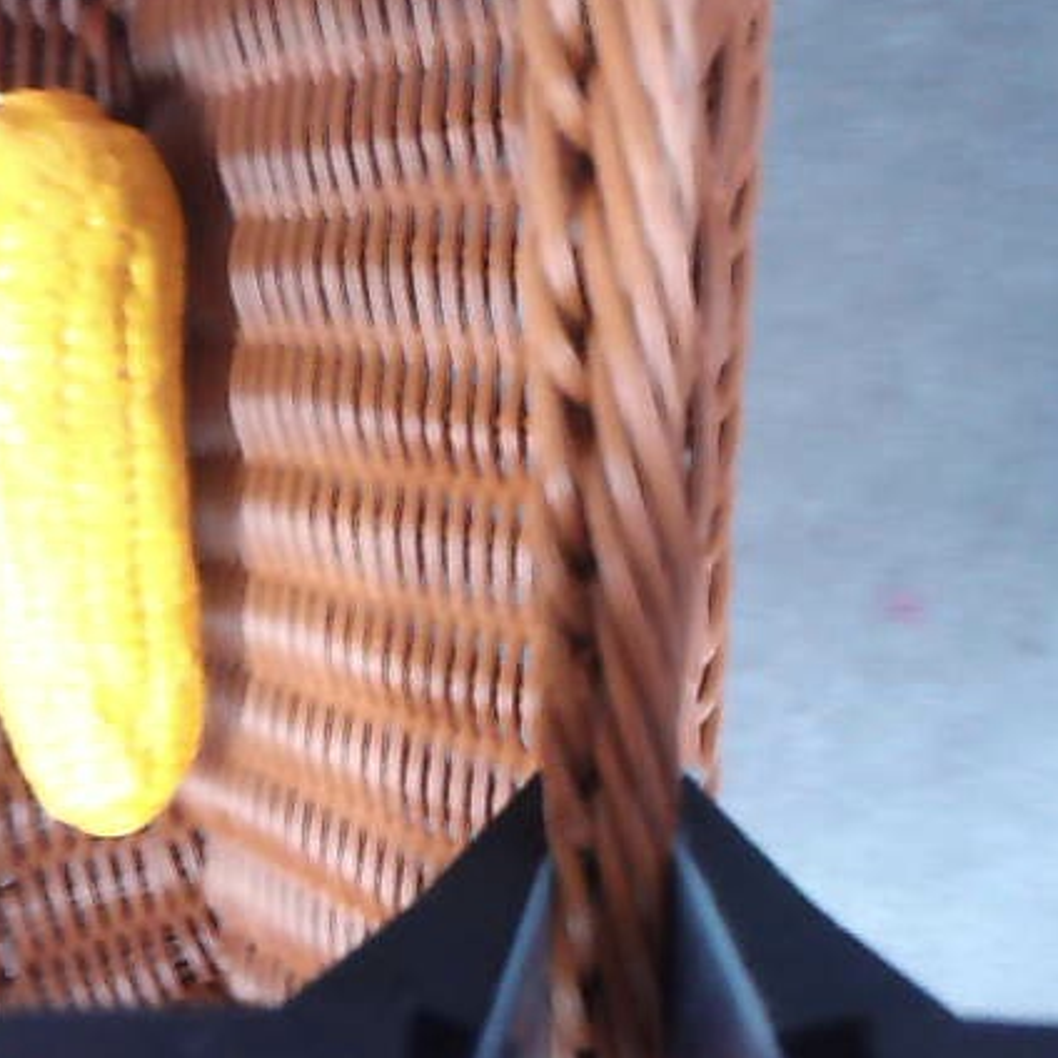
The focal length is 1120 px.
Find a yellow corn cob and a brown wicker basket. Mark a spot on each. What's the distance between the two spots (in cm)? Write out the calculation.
Yellow corn cob: at (41, 215), depth ~ 19.4 cm
Brown wicker basket: at (467, 198), depth ~ 17.5 cm
Offset in the image plane ~ 7.6 cm
Depth offset = 19.4 - 17.5 = 1.9 cm
Straight-line distance = sqrt(offset in the image plane**2 + depth offset**2) = sqrt(7.6**2 + 1.9**2) = 7.8 cm
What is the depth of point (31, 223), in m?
0.193
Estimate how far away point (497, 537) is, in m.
0.181
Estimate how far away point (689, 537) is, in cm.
10.8
